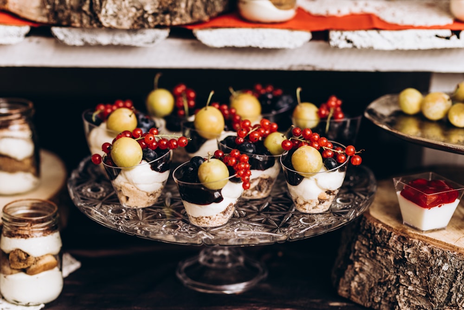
To pick up the red currant cluster at pixel (143, 142), how wide is it across (cm)? Leave out the unit.
Answer:
3.3
From the camera's point of view, which is nearer: the pedestal base of cake stand at pixel (220, 271) or the red currant cluster at pixel (143, 142)?
Answer:
red currant cluster
Quick question, how long is the red currant cluster at pixel (143, 142) (cm)? Leave out the unit.
Answer:
9.3
Out of the pedestal base of cake stand at pixel (220, 271) and the glass cake stand at pixel (225, 237), which has the greater longest dimension?
Answer:
glass cake stand
Please estimate the real-world length of the dessert cup at pixel (333, 128), taking its longest visible dimension. Report lengths in cm. Leave out the unit.
Answer:
7.1
Estimate depth: the glass cake stand at pixel (225, 237). Report lengths in cm. Leave out the unit.
Answer:
72.7
What distance separates the white panna cotta at pixel (426, 214) from the camera (cm)? Leave out the unit.
Answer:
75.5
